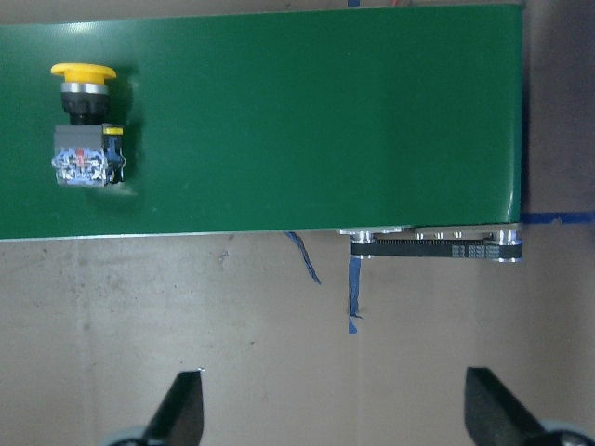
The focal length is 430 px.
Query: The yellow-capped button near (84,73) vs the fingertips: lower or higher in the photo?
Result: higher
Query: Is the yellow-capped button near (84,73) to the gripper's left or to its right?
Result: left
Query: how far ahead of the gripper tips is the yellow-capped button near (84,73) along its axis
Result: 143 millimetres
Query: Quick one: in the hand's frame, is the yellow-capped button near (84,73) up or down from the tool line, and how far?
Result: up: 142 millimetres
